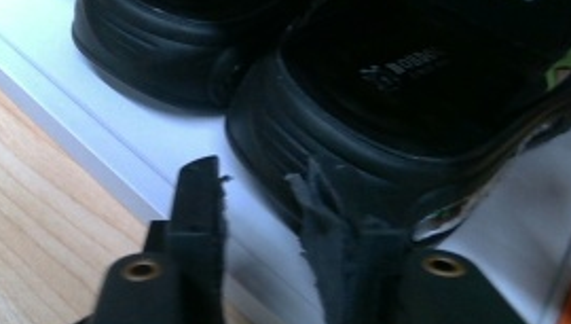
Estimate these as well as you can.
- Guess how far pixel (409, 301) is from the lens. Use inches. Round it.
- I'd say 3 inches.
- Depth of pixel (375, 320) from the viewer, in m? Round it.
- It's roughly 0.08 meters from the lens.
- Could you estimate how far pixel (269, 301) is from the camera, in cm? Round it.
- Roughly 12 centimeters.
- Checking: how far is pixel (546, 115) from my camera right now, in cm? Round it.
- I'd say 14 centimeters.
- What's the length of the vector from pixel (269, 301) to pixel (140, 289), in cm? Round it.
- That's roughly 6 centimeters.
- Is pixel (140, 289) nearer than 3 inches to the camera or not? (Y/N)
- Y
